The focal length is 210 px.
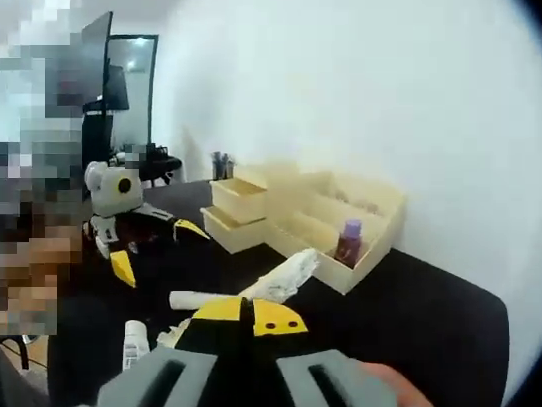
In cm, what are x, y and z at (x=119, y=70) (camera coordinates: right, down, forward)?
(-101.1, -92.2, 95.6)

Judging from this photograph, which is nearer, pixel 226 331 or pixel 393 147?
pixel 226 331

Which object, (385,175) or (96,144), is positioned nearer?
(385,175)

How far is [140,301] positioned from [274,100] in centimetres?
69.9

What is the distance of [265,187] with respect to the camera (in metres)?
0.426

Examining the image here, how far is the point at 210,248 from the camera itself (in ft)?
1.378

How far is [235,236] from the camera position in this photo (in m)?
0.401

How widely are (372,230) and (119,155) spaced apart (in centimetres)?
164.4

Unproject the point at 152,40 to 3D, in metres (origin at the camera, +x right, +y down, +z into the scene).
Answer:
(-1.435, -2.083, 1.766)

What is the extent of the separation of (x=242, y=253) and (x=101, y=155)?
1116mm

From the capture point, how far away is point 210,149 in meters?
1.094

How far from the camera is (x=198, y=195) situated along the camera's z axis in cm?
72.9

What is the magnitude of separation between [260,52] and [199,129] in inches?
25.36

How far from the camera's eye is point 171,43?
142.7 cm

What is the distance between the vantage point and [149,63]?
1.891m

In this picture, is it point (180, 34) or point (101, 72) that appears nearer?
point (101, 72)

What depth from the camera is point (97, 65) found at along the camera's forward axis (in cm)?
42.2

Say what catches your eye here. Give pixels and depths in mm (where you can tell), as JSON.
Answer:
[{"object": "small white bottle", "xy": [136, 342], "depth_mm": 163}, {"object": "tube", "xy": [205, 299]}, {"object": "organizer", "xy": [313, 216]}, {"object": "black table", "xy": [413, 301], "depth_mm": 283}]
